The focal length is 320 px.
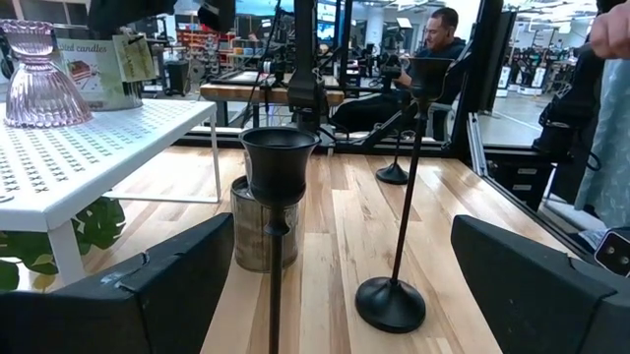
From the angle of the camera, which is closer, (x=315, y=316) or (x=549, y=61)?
(x=315, y=316)

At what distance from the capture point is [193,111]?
15.53 inches

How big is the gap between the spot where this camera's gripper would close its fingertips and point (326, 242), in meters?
0.313

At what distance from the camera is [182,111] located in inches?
15.38

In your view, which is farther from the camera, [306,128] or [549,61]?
[549,61]

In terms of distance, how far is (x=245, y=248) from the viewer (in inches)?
13.86

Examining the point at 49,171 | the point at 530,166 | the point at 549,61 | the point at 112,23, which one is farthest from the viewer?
the point at 549,61

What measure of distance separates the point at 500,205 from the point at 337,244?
310 millimetres

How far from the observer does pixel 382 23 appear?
3.116 m

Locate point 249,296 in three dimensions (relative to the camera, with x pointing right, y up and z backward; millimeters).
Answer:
(-69, -118, -322)

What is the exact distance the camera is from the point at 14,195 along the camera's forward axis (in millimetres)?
172

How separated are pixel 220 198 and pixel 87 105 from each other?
227 millimetres

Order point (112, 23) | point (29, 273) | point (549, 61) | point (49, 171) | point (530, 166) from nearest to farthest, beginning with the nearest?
point (49, 171)
point (29, 273)
point (112, 23)
point (530, 166)
point (549, 61)

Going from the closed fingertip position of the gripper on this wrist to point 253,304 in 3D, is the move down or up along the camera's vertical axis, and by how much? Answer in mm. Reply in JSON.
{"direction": "down", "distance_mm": 104}

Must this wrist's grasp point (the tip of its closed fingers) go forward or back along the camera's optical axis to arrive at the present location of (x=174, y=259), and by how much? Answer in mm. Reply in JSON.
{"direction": "back", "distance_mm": 39}

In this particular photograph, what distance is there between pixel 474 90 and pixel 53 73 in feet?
2.385

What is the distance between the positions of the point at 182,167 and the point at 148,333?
2.025ft

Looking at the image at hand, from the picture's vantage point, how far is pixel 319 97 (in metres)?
0.699

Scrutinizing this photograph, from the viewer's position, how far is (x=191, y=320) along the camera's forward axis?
77mm

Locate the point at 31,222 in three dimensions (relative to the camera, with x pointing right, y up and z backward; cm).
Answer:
(-14.7, -2.2, -16.2)

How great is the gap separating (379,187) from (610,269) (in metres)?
0.327

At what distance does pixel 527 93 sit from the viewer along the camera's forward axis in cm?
310.2

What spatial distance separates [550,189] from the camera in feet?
2.454

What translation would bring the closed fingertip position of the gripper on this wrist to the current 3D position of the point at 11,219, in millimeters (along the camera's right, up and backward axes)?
(-165, -1, -51)

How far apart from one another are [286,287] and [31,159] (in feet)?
0.792

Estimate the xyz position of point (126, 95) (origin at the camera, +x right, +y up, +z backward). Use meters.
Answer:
(-0.228, 0.100, -0.377)

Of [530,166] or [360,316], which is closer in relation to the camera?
[360,316]
